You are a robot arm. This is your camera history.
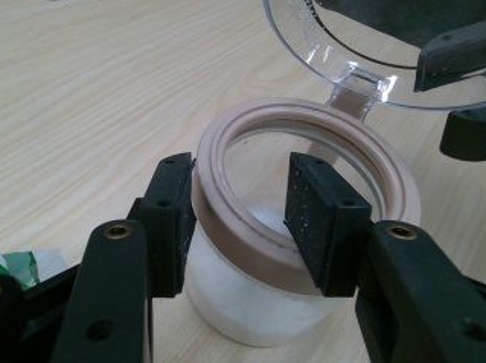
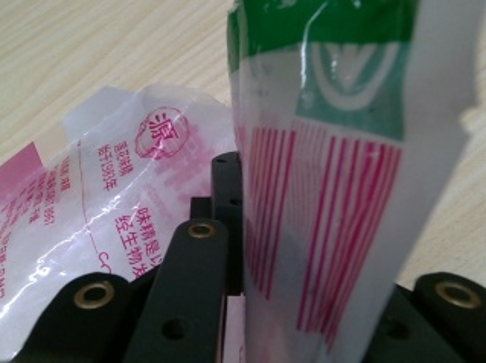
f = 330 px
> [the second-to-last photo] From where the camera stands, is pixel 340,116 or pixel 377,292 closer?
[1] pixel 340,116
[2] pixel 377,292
[2] pixel 377,292
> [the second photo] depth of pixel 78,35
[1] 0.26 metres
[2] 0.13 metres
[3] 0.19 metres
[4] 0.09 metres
[3] 0.19 metres
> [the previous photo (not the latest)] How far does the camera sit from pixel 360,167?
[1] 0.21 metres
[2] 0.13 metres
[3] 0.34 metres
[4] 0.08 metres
[2] 0.13 metres
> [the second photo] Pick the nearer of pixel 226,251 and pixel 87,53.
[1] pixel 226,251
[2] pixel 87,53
[1] pixel 226,251
